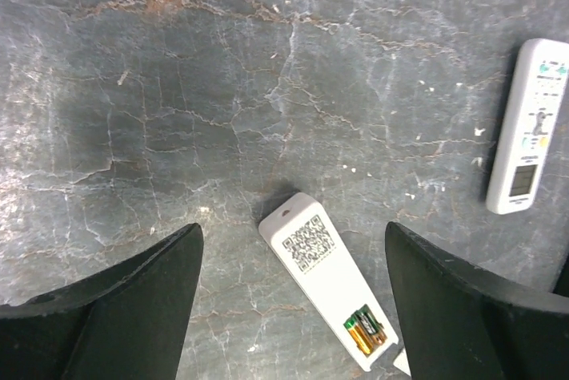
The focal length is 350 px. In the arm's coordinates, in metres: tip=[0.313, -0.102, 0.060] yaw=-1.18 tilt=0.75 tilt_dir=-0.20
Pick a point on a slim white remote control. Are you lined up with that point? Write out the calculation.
Slim white remote control: pixel (545, 55)
Going straight down, the gripper lands at: (252, 200)
Gap right in the picture ≈ 0.213 m
Gap up in the picture ≈ 0.081 m
Picture right, in the arm's axes = (cos(yaw), sin(yaw)) = (cos(-1.18), sin(-1.18)) = (0.381, -0.925)
Picture up, in the arm's axes = (-sin(yaw), cos(yaw)) = (0.925, 0.381)
Move = gap right × picture right + gap up × picture up = 0.213 × (0.381, -0.925) + 0.081 × (0.925, 0.381) = (0.156, -0.166) m
New position = tip + move = (0.313, -0.102) + (0.156, -0.166) = (0.469, -0.268) m
Length of the move = √(0.156² + (-0.166)²) = 0.228 m
Lined up (within 0.02 m)? 0.228 ≥ 0.02, so no
